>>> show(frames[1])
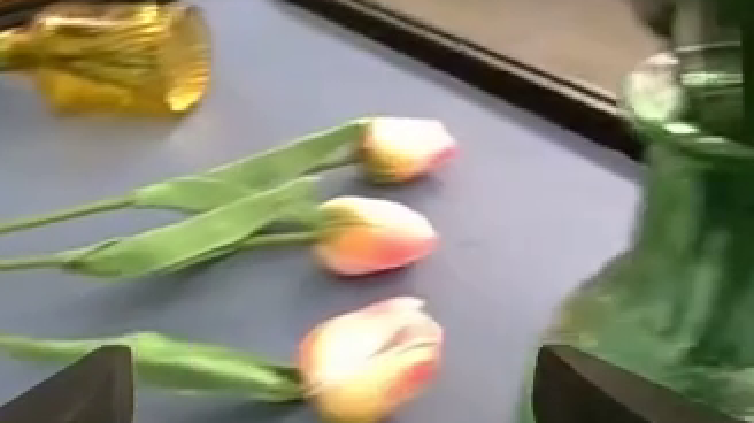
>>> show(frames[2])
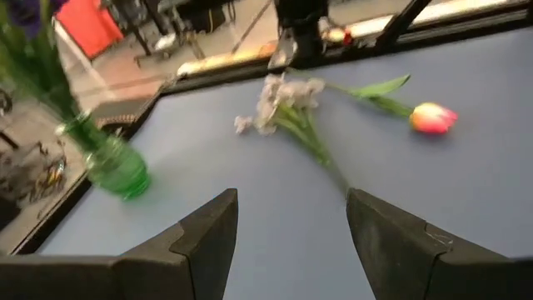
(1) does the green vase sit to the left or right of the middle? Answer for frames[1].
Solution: right
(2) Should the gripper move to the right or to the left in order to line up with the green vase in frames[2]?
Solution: left
